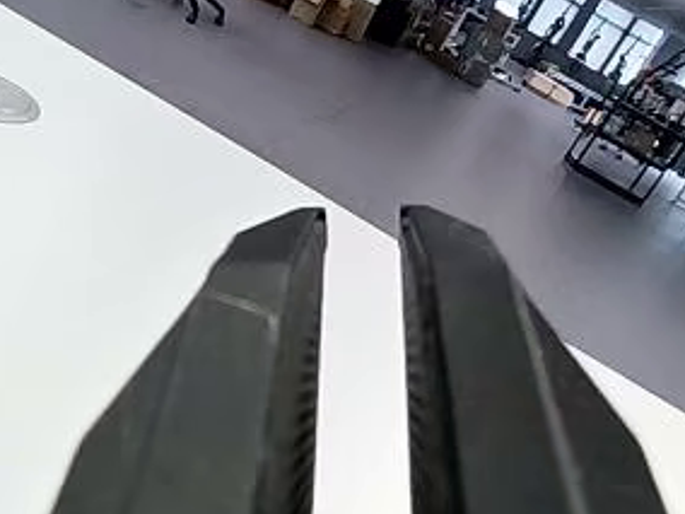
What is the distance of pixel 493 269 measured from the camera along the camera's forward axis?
7.3 cm

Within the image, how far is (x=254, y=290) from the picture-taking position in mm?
71

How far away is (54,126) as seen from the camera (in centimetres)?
39.5

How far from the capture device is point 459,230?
8.0 centimetres

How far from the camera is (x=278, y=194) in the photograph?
0.47m

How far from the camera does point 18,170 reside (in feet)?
1.11
